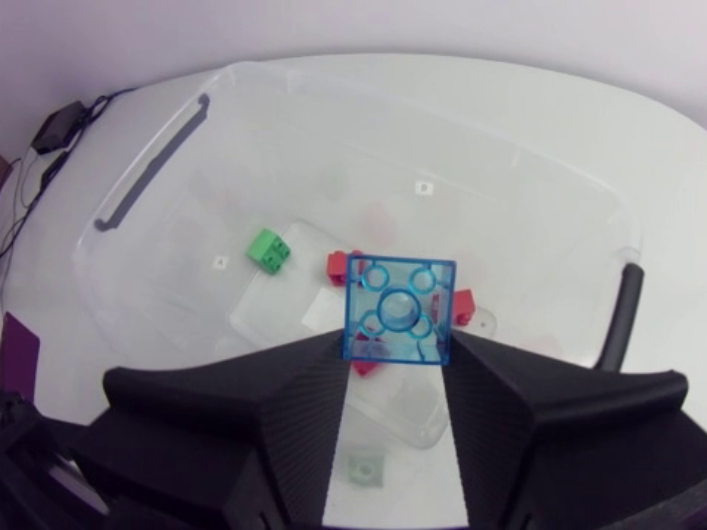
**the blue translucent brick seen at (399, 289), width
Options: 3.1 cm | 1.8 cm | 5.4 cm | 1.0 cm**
3.1 cm

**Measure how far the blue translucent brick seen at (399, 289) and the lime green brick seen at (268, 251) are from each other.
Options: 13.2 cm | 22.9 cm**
22.9 cm

